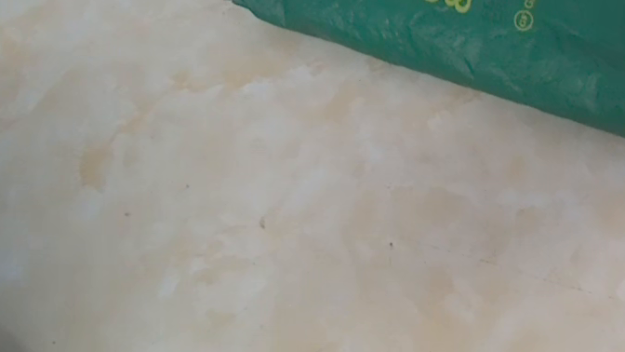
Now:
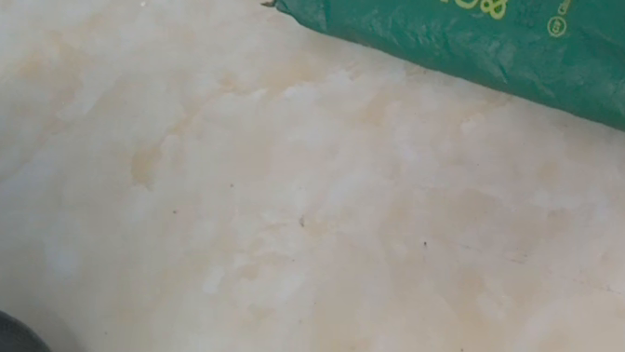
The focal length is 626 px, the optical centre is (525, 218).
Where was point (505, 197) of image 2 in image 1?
[473, 196]
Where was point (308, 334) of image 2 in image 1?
[269, 340]
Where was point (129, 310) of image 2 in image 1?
[79, 318]
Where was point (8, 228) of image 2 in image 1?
out of view
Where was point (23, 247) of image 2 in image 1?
out of view
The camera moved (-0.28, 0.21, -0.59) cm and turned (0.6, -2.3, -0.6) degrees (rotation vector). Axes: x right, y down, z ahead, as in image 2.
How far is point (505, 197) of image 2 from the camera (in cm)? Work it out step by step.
In image 1: (473, 196)
Lens distortion: small
Corrected for the turn = (473, 196) rotated by (-0.6, 2.3, 0.6) degrees = (498, 202)
Shift in x = 498 - 505 = -7 px, too small to triangulate
Depth by eye ≈ 28.8 cm
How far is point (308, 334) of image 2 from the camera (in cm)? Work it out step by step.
In image 1: (269, 340)
Lens distortion: small, but non-square pixels can throw off triangulation
Depth by eye ≈ 27.4 cm
